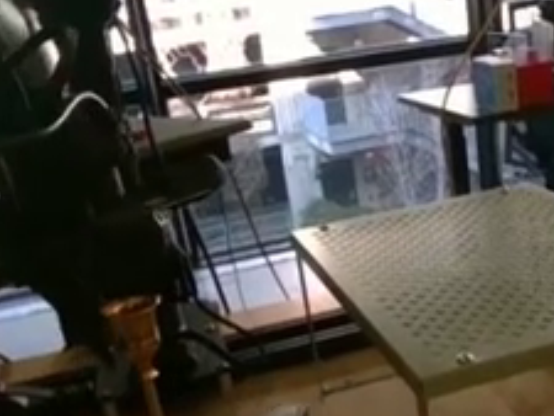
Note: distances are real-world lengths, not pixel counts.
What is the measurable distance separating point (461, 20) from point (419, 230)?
11.084ft

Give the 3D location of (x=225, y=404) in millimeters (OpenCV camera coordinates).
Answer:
(-46, 183, 743)

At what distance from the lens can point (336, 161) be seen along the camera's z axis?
382.8 cm

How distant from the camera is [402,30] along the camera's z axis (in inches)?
148.88

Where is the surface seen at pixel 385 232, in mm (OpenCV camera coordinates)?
(90, 20, 650)

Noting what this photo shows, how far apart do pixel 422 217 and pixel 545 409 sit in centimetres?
19.1

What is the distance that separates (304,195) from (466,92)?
127.2 centimetres

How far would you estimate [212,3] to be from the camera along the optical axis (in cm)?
368.3

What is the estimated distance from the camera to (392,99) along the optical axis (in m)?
3.820

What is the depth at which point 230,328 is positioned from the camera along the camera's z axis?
2.837 ft

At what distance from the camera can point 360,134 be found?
382.1 centimetres

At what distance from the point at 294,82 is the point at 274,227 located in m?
0.671

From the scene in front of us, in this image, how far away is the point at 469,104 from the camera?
2.588m

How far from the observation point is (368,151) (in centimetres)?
383.8

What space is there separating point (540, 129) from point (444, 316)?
2.826 metres

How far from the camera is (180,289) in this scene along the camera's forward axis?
778 millimetres

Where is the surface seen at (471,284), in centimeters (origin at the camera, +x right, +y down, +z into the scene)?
(12.8, 5.0, 51.3)

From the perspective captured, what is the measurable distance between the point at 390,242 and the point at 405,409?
15.5 cm
